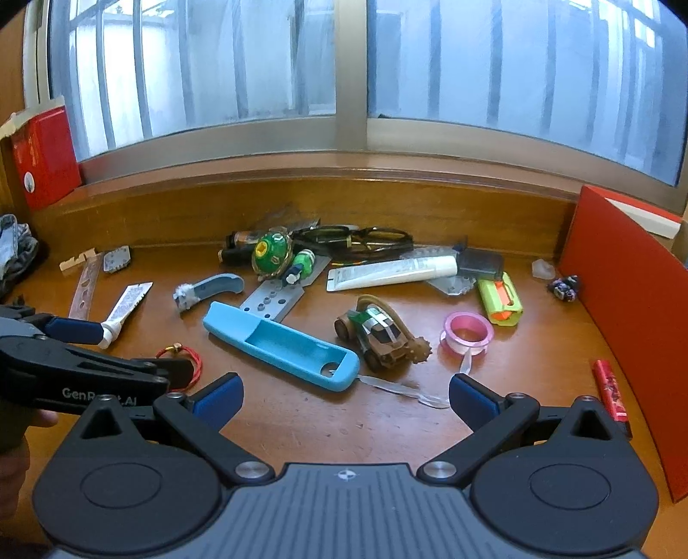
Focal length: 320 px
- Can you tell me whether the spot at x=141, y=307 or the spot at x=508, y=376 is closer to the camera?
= spot at x=508, y=376
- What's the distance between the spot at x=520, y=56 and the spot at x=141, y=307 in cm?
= 72.1
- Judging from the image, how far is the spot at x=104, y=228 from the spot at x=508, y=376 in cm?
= 57.1
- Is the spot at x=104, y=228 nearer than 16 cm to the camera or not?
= No.
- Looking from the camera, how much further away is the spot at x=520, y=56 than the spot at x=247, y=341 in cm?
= 14.7
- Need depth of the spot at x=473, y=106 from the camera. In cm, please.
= 47.8
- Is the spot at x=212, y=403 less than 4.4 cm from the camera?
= No.
